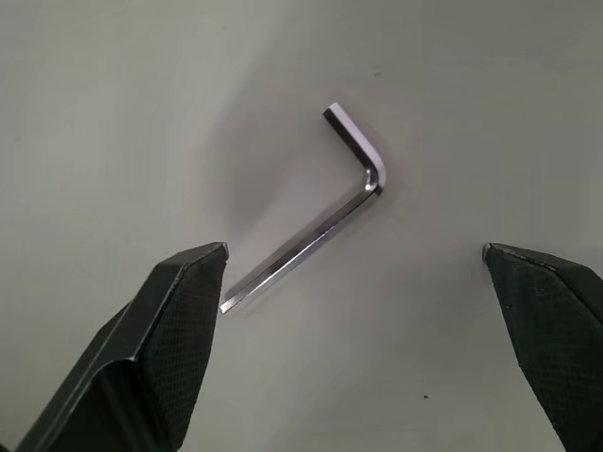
How far is the loose hex key near x=322, y=234 located from point x=232, y=252? Tell me briefly.
The straight-line distance between the loose hex key near x=322, y=234 and point x=232, y=252 is 1.2 inches.

How far is point x=575, y=407 located from point x=227, y=313? Tell me briefly.
The straight-line distance between point x=575, y=407 and point x=227, y=313 is 3.8 inches.

How far is point x=375, y=67 located from point x=187, y=402? Tell me briefly.
The straight-line distance between point x=375, y=67 and point x=187, y=402 is 3.7 inches.

How far is point x=528, y=361 located from point x=246, y=244? Tell me briefly.
The straight-line distance between point x=528, y=361 and point x=246, y=244 is 3.3 inches.

Give me the depth of point x=246, y=244. Tell me briefly.
The depth of point x=246, y=244 is 4.8 inches.

What's the camera's distance to point x=375, y=67? Tell me briefly.
Point x=375, y=67 appears at a camera distance of 4.0 inches.

Could you estimate how far point x=187, y=402 is from the camera? Tell me briefly.
The distance from the camera to point x=187, y=402 is 2.8 inches.

